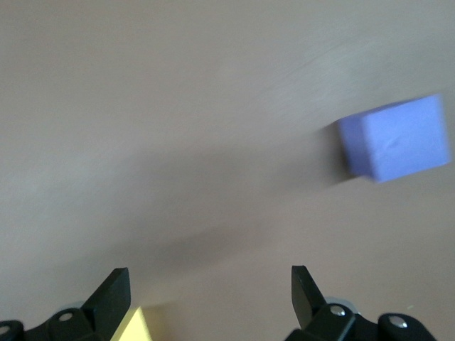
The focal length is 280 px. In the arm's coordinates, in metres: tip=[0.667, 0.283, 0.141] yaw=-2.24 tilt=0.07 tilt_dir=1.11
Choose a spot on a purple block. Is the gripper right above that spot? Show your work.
Purple block: at (392, 141)
Spot straight below the gripper: (227, 208)
Gap right in the image ≈ 0.145 m
Gap up in the image ≈ 0.074 m
Image right, in the arm's axes = (cos(yaw), sin(yaw)) = (cos(-2.24), sin(-2.24)) = (-0.620, -0.784)
Image up, in the arm's axes = (-sin(yaw), cos(yaw)) = (0.784, -0.620)
Move = gap right × image right + gap up × image up = 0.145 × (-0.620, -0.784) + 0.074 × (0.784, -0.620) = (-0.032, -0.160) m
Target = tip + move = (0.667, 0.283) + (-0.032, -0.160) = (0.635, 0.123) m
Length of the move = √((-0.032)² + (-0.160)²) = 0.163 m
Lined up (within 0.02 m)? 0.163 ≥ 0.02, so no
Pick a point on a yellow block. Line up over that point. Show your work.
Yellow block: at (131, 329)
Spot straight below the gripper: (227, 208)
Gap right in the image ≈ -0.106 m
Gap up in the image ≈ -0.132 m
Image right, in the arm's axes = (cos(yaw), sin(yaw)) = (cos(-2.24), sin(-2.24)) = (-0.620, -0.784)
Image up, in the arm's axes = (-sin(yaw), cos(yaw)) = (0.784, -0.620)
Move = gap right × image right + gap up × image up = -0.106 × (-0.620, -0.784) + (-0.132) × (0.784, -0.620) = (-0.038, 0.165) m
Target = tip + move = (0.667, 0.283) + (-0.038, 0.165) = (0.629, 0.448) m
Length of the move = √((-0.038)² + 0.165²) = 0.169 m
Already lined up (within 0.02 m)? 0.169 ≥ 0.02, so no
